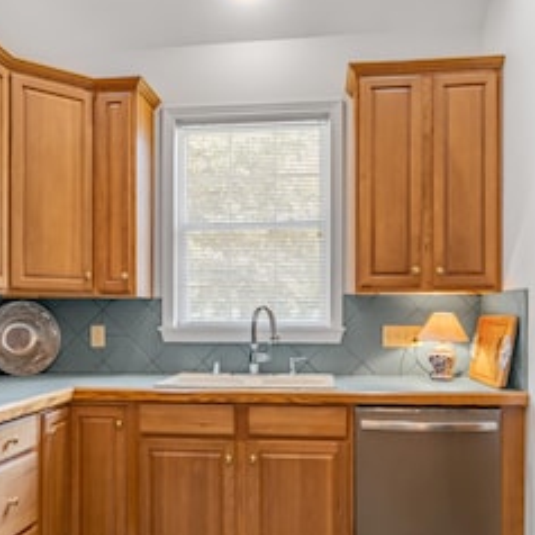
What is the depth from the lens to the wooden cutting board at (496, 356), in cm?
293.2
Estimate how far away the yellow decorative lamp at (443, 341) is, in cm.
312.9
